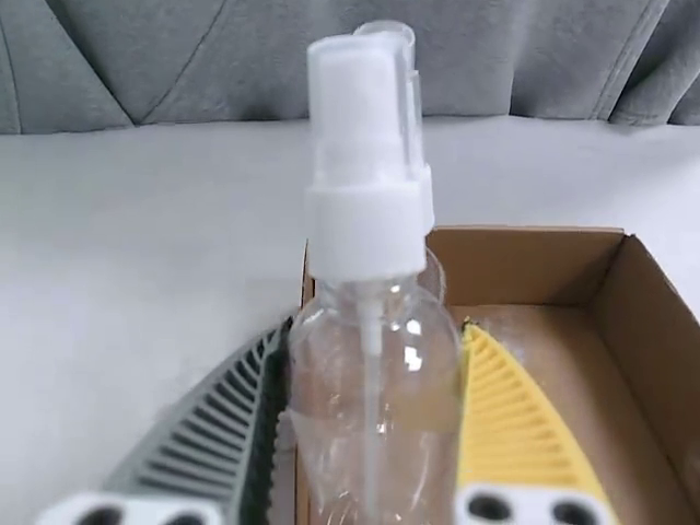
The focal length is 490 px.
| distant one of the spot at pixel (252, 322), the spot at pixel (16, 146) | The spot at pixel (16, 146) |
| dist the spot at pixel (16, 146) to the spot at pixel (44, 356) | 30.2 centimetres |
| the spot at pixel (33, 386) distance to camera | 25.0 centimetres |
| the spot at pixel (451, 276) vs the spot at pixel (287, 228) nearer camera | The spot at pixel (451, 276) |
| the spot at pixel (451, 276) distance from the spot at pixel (287, 228) | 14.3 centimetres |
| depth reading for the spot at pixel (200, 221) | 38.6 centimetres |
